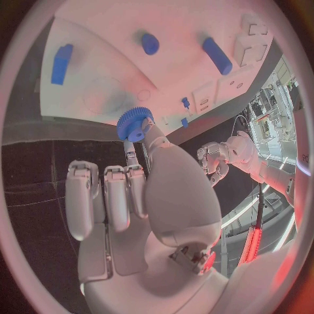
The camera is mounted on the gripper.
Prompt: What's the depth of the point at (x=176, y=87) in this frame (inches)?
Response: Estimated at 5.7 inches.

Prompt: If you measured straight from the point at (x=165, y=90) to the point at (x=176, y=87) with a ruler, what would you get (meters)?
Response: It comes to 0.034 meters.

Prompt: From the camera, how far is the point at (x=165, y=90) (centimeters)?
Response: Roughly 12.7 centimeters.

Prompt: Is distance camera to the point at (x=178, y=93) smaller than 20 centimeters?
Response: yes

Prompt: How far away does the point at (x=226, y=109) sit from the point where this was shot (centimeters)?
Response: Roughly 30.7 centimeters from the viewpoint.

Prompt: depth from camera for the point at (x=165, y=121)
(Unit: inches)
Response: It's about 9.8 inches away.

